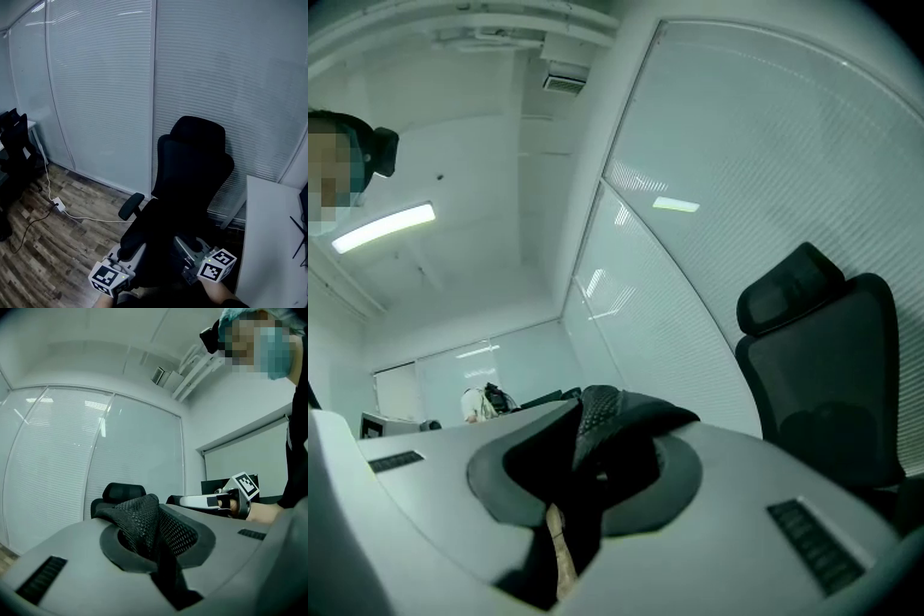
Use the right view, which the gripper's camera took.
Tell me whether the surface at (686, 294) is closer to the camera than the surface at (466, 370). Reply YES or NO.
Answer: YES
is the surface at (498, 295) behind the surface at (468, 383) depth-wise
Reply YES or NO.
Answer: YES
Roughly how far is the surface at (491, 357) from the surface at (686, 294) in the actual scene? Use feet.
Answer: 9.8 feet
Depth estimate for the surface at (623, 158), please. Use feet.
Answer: 3.5 feet
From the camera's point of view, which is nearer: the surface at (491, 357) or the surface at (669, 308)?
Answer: The surface at (669, 308)
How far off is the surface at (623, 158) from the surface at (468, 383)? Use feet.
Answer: 11.4 feet
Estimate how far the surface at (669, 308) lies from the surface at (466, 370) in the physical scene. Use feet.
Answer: 10.3 feet
